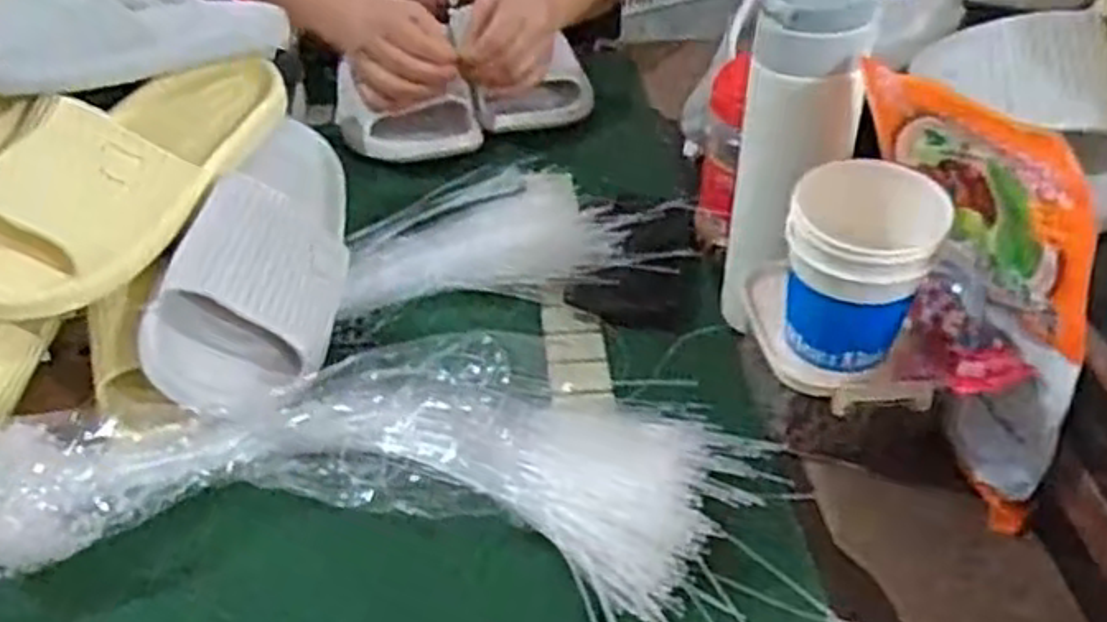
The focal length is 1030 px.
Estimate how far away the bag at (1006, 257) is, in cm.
52.7
